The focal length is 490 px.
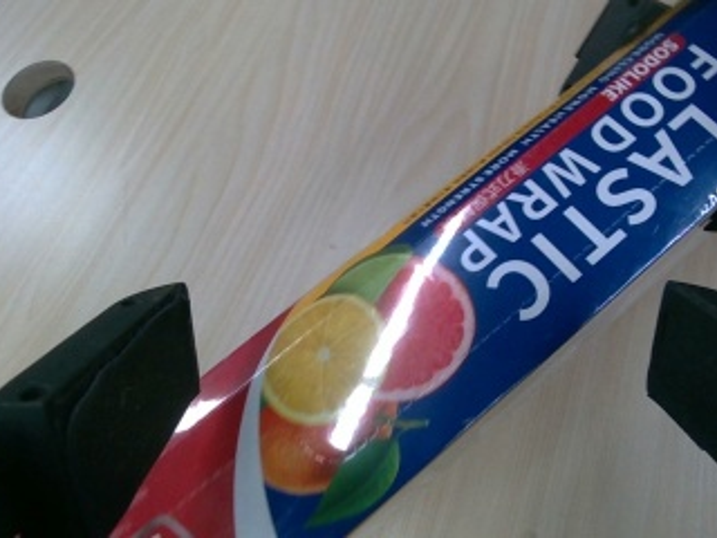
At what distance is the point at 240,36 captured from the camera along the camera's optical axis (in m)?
0.322

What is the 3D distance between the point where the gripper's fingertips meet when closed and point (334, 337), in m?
0.021

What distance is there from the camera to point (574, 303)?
10.9 cm

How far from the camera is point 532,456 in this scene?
211mm

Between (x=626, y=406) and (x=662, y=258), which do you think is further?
(x=626, y=406)

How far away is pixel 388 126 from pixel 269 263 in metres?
0.106

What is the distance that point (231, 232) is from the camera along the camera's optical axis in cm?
26.9

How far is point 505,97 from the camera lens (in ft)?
0.928

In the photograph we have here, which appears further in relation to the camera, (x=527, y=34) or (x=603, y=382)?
(x=527, y=34)

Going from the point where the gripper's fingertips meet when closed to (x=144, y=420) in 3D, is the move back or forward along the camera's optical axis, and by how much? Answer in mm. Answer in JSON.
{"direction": "back", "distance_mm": 37}

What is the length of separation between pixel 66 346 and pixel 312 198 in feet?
0.679

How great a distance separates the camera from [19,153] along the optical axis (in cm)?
30.4

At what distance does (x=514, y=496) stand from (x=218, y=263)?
18.3cm

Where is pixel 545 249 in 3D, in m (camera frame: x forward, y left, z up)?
(0.112, -0.043, 0.004)

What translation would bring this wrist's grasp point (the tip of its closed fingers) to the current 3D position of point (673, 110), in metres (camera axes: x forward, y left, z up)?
(0.004, -0.065, 0.047)

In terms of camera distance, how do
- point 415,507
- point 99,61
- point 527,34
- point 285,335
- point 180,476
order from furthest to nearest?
point 99,61, point 527,34, point 415,507, point 285,335, point 180,476

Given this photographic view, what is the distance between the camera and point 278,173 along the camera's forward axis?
0.280 metres

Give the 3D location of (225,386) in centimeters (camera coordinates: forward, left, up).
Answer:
(10.0, 2.7, -2.4)

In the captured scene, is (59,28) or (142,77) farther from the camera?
(59,28)

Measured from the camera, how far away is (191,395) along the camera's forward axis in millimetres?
92

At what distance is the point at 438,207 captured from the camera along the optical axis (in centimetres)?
12.0

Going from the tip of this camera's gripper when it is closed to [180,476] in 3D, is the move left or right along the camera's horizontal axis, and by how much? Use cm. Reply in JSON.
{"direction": "left", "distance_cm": 4.8}

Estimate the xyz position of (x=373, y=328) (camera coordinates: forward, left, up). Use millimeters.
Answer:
(112, -3, -14)

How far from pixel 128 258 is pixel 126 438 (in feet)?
0.723

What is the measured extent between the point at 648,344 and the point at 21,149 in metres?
0.370

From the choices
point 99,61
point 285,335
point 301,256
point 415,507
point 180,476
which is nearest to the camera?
point 180,476

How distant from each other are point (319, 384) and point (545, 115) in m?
0.089
